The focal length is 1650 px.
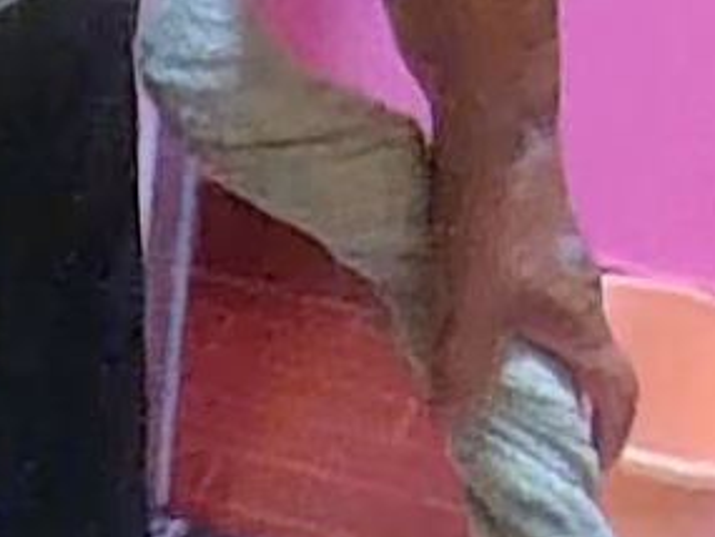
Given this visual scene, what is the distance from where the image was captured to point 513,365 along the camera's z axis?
585 millimetres

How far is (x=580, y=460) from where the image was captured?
59.7cm

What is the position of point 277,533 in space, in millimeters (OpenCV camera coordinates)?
(-80, 264, 1639)

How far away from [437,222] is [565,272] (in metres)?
0.048

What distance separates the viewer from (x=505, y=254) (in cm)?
56.5

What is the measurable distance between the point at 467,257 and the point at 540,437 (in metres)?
0.073

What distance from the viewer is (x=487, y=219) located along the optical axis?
568 millimetres

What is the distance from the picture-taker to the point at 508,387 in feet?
1.929

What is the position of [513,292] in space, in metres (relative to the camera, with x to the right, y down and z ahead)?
(0.053, 0.008, 0.564)

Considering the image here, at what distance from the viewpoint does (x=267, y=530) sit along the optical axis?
1644mm

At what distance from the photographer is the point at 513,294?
56.4 centimetres

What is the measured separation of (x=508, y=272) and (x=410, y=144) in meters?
0.058

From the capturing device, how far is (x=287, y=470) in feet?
5.471

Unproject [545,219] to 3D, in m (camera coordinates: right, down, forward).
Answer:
(0.064, -0.016, 0.566)

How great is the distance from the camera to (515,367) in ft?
1.920
